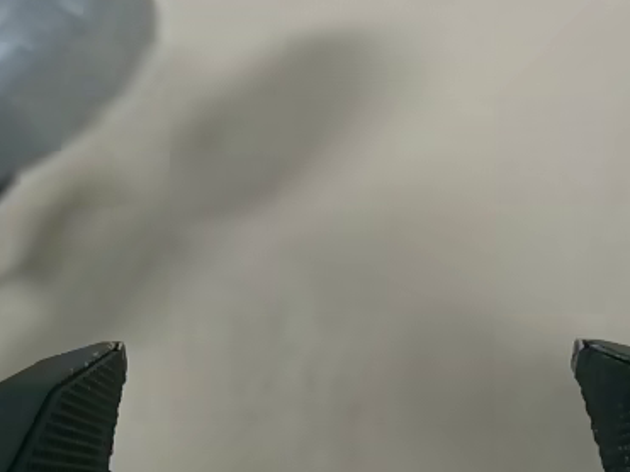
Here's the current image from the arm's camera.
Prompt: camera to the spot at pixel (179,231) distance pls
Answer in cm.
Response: In this image, the depth of the spot at pixel (179,231) is roughly 25.4 cm.

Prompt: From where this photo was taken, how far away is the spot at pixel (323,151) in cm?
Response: The depth of the spot at pixel (323,151) is 24.0 cm.

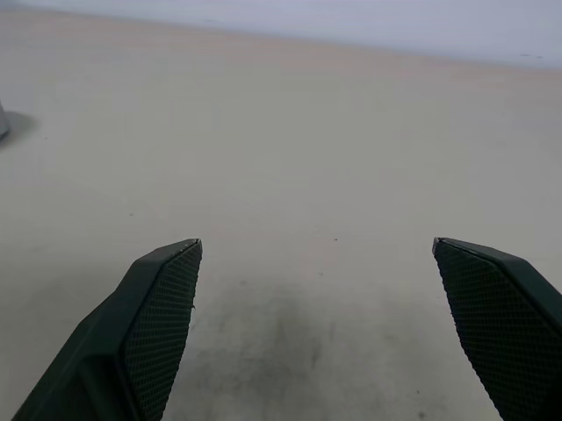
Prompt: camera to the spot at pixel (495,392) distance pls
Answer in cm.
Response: In this image, the depth of the spot at pixel (495,392) is roughly 7.4 cm.

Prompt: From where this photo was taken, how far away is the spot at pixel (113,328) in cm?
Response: The depth of the spot at pixel (113,328) is 6.1 cm.

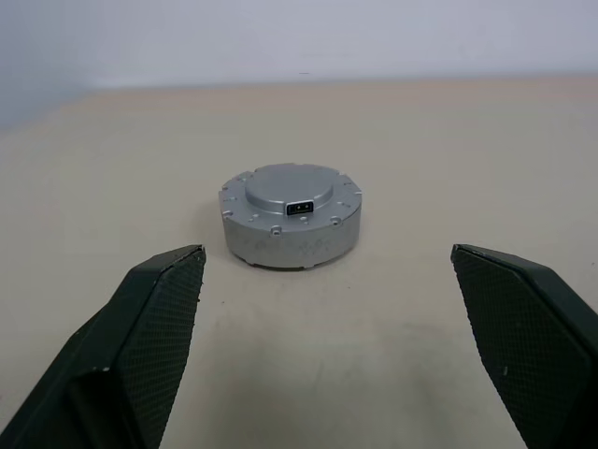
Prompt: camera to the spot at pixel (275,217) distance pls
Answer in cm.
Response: In this image, the depth of the spot at pixel (275,217) is roughly 20.3 cm.

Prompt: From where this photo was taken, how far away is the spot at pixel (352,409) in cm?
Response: The depth of the spot at pixel (352,409) is 13.5 cm.

